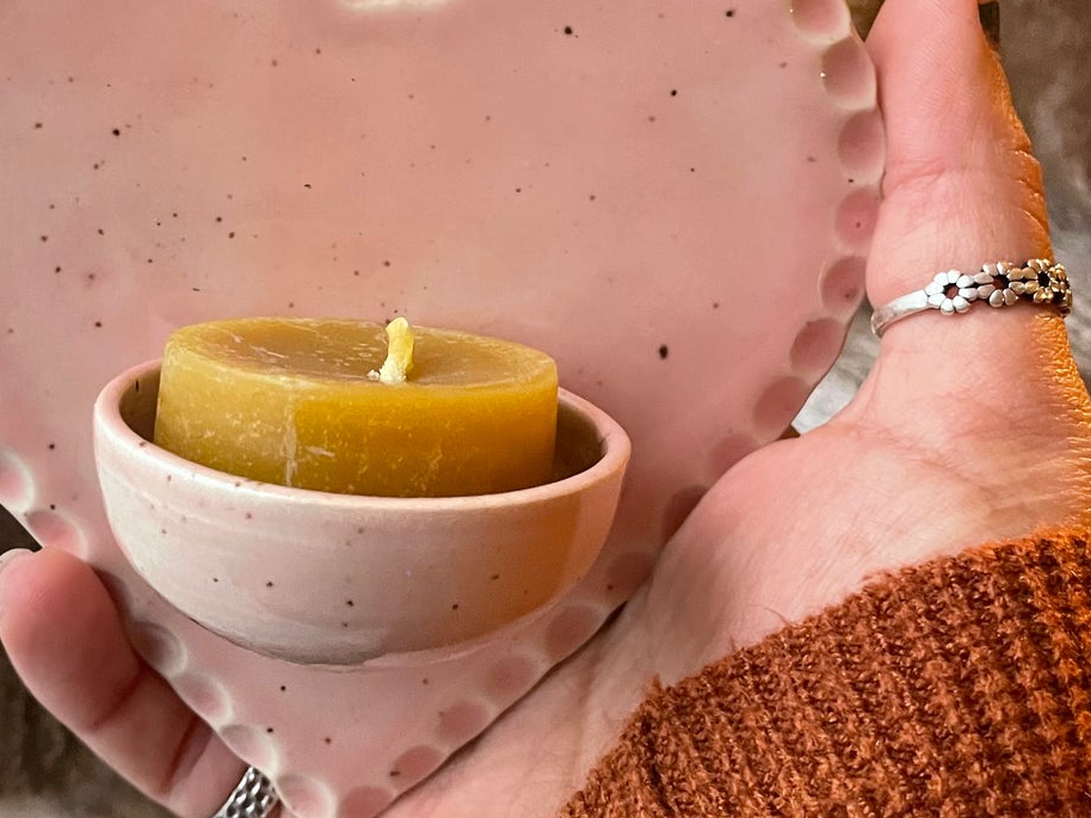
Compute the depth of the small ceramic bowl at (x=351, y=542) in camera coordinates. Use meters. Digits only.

0.202

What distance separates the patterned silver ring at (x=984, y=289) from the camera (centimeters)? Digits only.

23.5

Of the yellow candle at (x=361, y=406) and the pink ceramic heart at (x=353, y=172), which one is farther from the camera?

pink ceramic heart

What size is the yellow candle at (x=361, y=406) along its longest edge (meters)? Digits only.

0.037

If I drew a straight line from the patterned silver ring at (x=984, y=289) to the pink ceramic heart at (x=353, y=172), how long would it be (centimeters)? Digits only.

6.7

